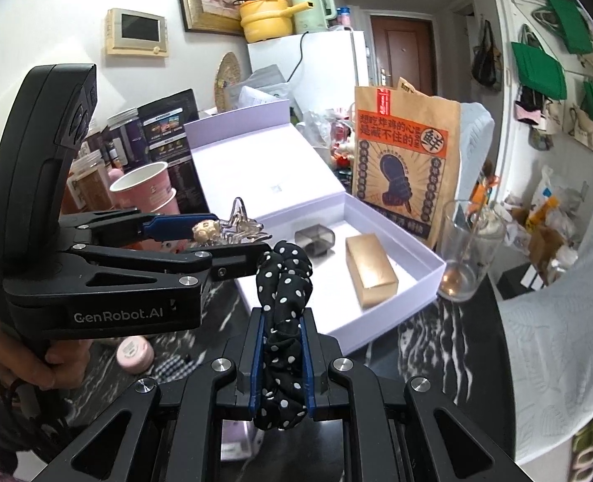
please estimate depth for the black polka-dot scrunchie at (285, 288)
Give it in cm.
About 11.8 centimeters
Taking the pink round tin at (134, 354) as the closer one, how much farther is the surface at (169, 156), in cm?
About 21.3 centimeters
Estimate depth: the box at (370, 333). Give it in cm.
About 25.4 centimeters
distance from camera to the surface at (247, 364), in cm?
About 7.6 centimeters
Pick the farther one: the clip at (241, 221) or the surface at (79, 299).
The clip at (241, 221)
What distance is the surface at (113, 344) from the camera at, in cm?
About 26.9 centimeters
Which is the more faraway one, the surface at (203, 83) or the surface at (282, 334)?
The surface at (203, 83)
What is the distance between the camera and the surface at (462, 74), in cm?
About 206.8 centimeters
